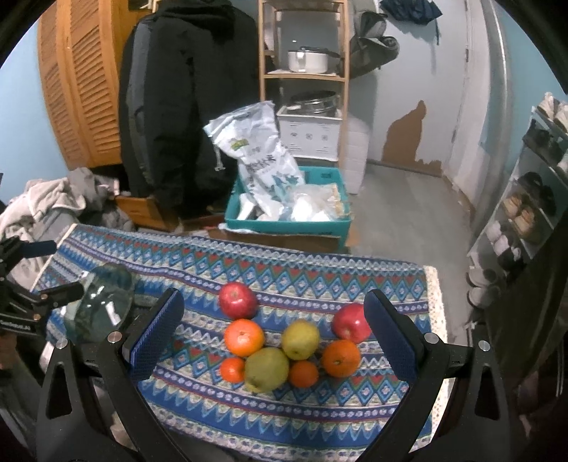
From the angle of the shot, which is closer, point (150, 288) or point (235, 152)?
point (150, 288)

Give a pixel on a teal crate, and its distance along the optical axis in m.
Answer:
[288, 220], 0.580 m

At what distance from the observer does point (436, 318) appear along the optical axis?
1.051 feet

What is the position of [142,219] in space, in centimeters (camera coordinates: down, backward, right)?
(-5.7, -101.3, -70.0)

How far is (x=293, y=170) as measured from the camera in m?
0.704

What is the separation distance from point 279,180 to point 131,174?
580 mm

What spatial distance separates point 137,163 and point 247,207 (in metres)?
0.453

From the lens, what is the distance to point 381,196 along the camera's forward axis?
1237 millimetres

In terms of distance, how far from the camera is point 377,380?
11.00 inches

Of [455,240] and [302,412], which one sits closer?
[302,412]

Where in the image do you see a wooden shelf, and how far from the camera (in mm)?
(302, 76), 609 mm

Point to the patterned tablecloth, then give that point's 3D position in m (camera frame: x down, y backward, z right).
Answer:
(320, 270), at (0.083, -0.438, 0.093)

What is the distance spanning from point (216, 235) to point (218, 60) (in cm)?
64.2

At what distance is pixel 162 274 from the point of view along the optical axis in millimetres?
436

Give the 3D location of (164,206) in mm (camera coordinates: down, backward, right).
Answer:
(-83, -715, -394)

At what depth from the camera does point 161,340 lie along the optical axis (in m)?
0.080

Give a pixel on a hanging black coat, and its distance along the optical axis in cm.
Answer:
(185, 100), 52.5 cm

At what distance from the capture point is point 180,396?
26.2 cm

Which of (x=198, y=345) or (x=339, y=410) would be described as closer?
(x=339, y=410)

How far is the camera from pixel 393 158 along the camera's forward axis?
145.2 cm

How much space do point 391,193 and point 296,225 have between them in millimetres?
991

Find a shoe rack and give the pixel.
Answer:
[533,199]
